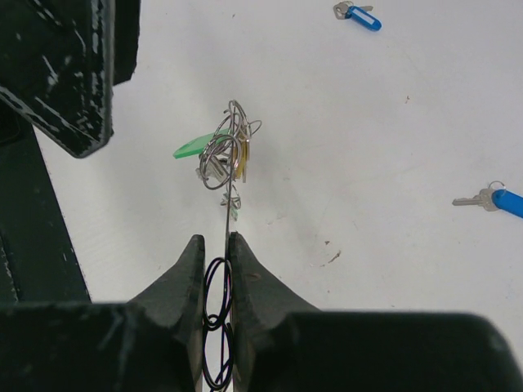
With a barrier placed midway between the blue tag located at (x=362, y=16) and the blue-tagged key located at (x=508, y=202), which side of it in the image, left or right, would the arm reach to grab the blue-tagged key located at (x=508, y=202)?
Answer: Right
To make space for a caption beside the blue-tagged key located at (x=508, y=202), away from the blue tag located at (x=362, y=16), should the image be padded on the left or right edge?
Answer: Right
